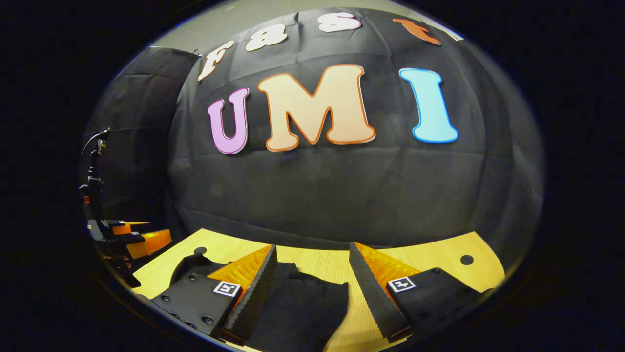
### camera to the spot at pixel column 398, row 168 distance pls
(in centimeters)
40.9

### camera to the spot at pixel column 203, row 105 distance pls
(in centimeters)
57.4

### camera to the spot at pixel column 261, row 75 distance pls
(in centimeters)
45.2

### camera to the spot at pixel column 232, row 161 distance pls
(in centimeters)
57.7

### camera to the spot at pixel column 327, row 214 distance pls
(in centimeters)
51.0

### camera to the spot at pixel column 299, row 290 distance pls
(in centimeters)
26.2

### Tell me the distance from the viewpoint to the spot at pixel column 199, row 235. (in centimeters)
48.2

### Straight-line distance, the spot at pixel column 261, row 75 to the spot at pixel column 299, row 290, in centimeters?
77.8

